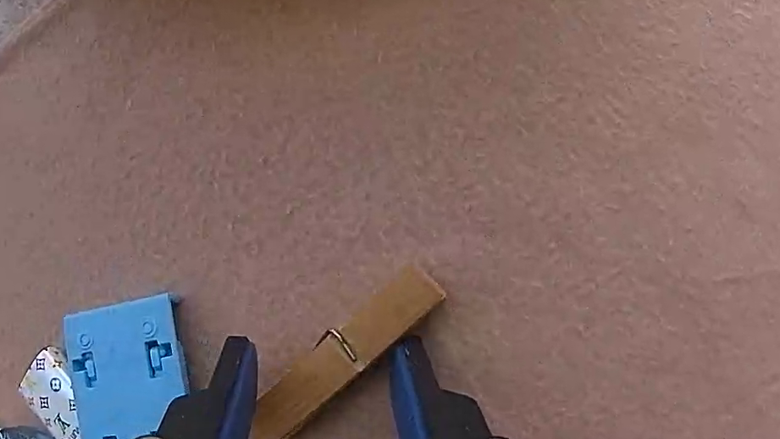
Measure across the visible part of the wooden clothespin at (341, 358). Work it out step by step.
Real span ~ 1.3 cm
Opposite edges: (322, 336), (358, 377)
Apparent span = sqrt((358 - 322)**2 + (377 - 336)**2) = 55 px
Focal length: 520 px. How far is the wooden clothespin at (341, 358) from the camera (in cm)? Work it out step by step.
Distance from the camera = focal length * real span / apparent span = 520 * 1.3 / 55 = 12.3 cm
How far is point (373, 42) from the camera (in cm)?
14.2
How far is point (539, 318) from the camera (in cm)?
12.0
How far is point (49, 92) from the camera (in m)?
0.17
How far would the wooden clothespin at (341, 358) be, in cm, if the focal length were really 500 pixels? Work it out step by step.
Distance from the camera = focal length * real span / apparent span = 500 * 1.3 / 55 = 11.8 cm
